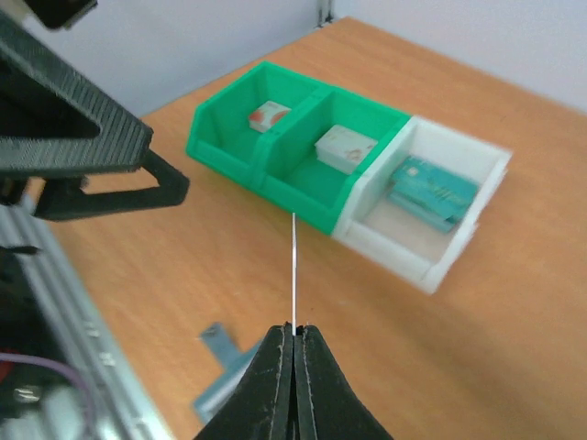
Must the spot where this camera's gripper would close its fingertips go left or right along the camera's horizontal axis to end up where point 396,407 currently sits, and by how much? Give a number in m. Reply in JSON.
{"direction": "right", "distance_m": 0.094}

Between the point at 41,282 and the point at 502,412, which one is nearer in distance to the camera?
the point at 502,412

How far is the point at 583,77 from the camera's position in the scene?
1.736 feet

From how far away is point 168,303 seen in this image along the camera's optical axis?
0.39 metres

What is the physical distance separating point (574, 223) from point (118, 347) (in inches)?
21.12

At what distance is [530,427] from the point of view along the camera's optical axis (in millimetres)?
305

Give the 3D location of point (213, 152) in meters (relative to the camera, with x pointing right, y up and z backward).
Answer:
(-0.100, 0.084, -0.466)

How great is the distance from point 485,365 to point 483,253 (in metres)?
0.13

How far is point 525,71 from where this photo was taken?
0.59 meters

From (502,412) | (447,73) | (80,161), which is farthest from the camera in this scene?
(447,73)

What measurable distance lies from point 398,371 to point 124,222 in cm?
36.9

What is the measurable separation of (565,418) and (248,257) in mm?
334

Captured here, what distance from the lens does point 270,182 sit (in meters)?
0.43

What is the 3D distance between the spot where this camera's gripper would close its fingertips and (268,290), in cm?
30.6

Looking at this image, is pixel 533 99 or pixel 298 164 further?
pixel 533 99

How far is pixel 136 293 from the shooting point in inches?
15.81

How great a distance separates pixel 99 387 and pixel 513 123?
641 millimetres

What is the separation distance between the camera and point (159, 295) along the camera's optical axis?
1.308ft

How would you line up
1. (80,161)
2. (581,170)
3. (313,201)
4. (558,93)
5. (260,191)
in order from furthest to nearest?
(558,93) > (581,170) > (260,191) > (313,201) > (80,161)

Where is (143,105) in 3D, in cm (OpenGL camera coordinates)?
(-27.1, 20.6, -66.0)

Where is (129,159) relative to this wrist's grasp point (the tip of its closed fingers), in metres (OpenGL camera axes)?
(-0.054, 0.053, -0.023)

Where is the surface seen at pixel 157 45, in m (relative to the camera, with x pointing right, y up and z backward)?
(-0.229, 0.296, -0.615)

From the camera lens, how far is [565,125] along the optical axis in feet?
1.76

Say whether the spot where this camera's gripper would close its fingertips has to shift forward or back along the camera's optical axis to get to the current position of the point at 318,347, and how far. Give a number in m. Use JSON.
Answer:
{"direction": "back", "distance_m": 0.017}

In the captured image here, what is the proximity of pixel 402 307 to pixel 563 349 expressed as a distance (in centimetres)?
15.3

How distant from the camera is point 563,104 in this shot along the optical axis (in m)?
0.57

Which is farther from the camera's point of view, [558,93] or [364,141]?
[558,93]
